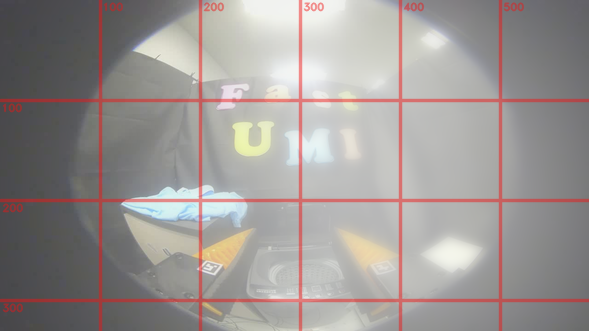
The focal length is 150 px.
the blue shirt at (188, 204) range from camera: 31 centimeters
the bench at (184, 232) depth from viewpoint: 22 centimeters
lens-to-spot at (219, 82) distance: 104 centimeters
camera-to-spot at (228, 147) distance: 105 centimeters
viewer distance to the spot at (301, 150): 110 centimeters
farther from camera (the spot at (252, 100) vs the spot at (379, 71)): the spot at (379, 71)
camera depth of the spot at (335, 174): 113 centimeters
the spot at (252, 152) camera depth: 108 centimeters
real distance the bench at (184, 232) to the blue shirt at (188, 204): 11 centimeters
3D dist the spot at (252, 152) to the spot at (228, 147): 20 centimeters
